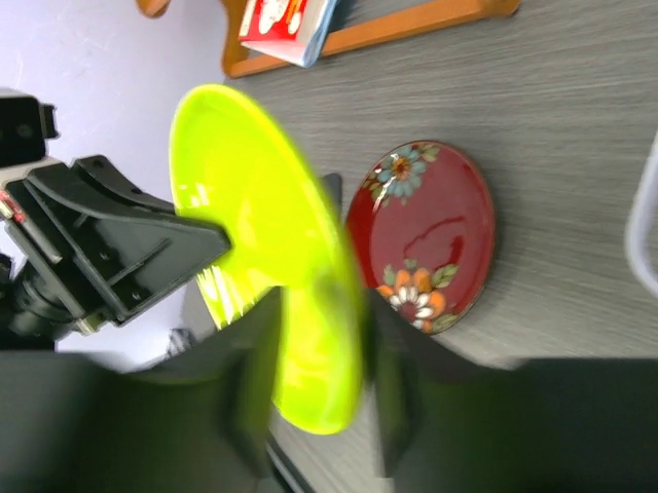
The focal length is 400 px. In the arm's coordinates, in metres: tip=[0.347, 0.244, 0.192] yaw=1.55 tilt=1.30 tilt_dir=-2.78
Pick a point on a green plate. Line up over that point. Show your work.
Green plate: pixel (243, 179)
Spot straight below the gripper: (544, 314)
Offset right in the picture ≈ -0.047 m
Offset up in the picture ≈ 0.057 m
Picture right, in the arm's axes = (cos(yaw), sin(yaw)) = (cos(1.55), sin(1.55)) = (0.021, 1.000)
Picture up, in the arm's axes = (-sin(yaw), cos(yaw)) = (-1.000, 0.021)
Move = offset right · picture right + offset up · picture up = -0.047 · (0.021, 1.000) + 0.057 · (-1.000, 0.021) = (-0.058, -0.046) m
Target = tip + move = (0.347, 0.244) + (-0.058, -0.046) = (0.289, 0.198) m
Distance to move = √((-0.058)² + (-0.046)²) = 0.074 m
Lined up to begin with (within 0.02 m)? 0.074 ≥ 0.02, so no
